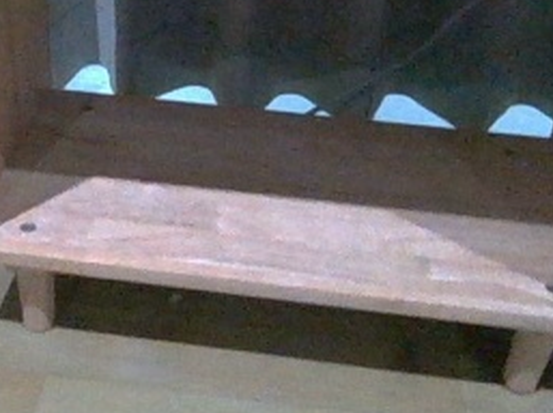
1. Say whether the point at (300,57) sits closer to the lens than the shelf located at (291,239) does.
no
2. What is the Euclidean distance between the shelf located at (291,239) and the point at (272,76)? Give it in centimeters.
approx. 29.5 cm
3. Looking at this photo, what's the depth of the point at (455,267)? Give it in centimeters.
approx. 76.3 cm
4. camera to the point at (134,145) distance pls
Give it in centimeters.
approx. 85.7 cm
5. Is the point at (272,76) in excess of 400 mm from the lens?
yes
